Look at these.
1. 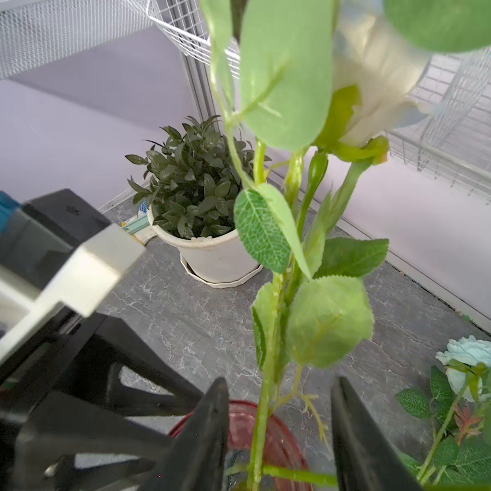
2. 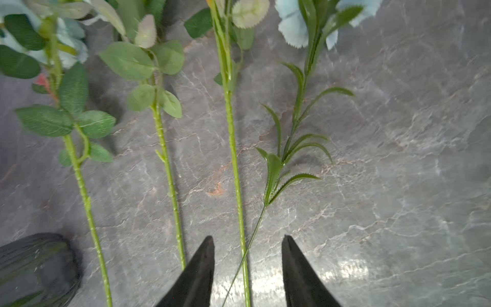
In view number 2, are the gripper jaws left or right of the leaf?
Right.
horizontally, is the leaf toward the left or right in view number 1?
Right.
